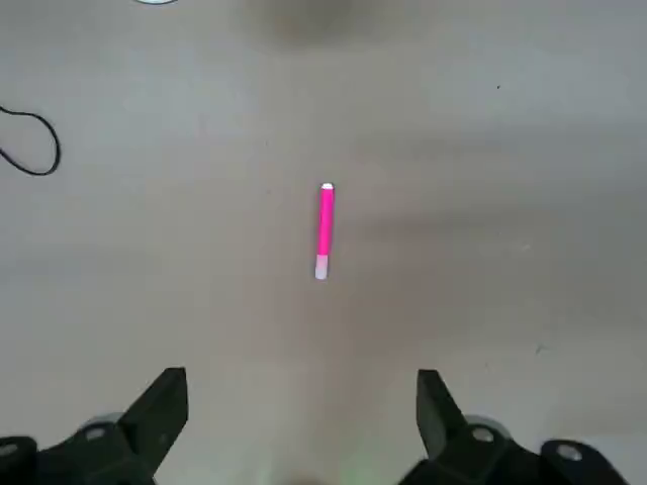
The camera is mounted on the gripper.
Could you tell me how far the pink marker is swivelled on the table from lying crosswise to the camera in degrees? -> 87
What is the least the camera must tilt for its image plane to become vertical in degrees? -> 73
